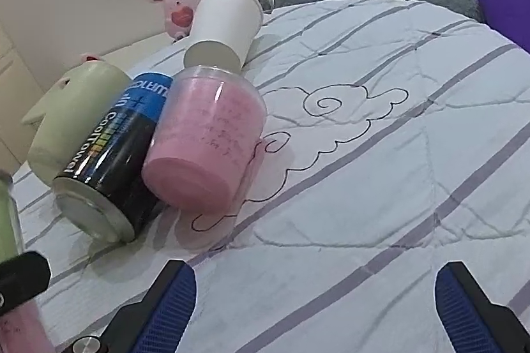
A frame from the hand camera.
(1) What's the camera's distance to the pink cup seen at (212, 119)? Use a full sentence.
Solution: Seen from the camera, the pink cup seen at (212, 119) lies at a depth of 20.6 cm.
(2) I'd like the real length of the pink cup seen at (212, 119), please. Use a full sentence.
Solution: Tip to tip, the pink cup seen at (212, 119) measures about 8.3 cm.
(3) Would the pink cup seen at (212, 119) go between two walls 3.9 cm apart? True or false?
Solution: false
